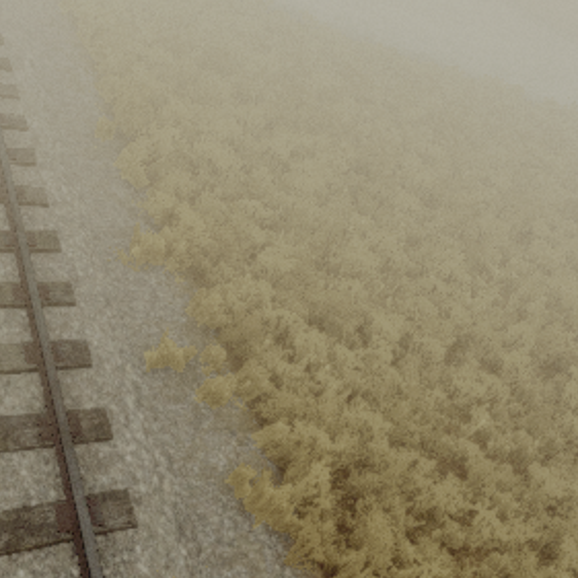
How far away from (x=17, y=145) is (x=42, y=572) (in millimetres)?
6783

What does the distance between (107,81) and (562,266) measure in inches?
393

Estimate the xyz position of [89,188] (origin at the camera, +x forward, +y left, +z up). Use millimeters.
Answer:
(9950, 2987, 1458)

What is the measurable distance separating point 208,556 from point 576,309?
8.95m

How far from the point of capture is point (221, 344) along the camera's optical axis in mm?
8682

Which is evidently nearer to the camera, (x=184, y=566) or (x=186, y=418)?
(x=184, y=566)

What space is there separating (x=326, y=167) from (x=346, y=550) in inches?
327

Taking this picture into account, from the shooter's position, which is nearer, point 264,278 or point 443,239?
point 264,278

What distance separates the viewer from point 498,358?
10.6 metres

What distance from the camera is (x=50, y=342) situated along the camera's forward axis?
6.87m

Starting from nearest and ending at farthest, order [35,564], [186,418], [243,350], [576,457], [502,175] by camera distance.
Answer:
[35,564], [186,418], [243,350], [576,457], [502,175]

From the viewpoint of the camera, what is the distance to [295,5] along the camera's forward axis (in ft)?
76.3

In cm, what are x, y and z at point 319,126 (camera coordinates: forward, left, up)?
(1515, -68, 357)

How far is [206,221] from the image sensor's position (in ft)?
30.9

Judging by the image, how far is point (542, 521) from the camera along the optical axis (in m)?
8.16

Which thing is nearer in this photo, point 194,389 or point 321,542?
point 321,542

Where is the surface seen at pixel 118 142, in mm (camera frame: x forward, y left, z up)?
(11551, 2950, 2457)

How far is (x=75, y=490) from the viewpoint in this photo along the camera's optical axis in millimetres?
5629

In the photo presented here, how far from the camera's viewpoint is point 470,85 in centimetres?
2066

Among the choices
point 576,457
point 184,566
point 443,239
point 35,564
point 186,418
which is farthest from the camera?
point 443,239

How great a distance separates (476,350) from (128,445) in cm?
621

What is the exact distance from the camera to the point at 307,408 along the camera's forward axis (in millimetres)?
8082

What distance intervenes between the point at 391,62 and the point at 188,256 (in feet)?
43.2
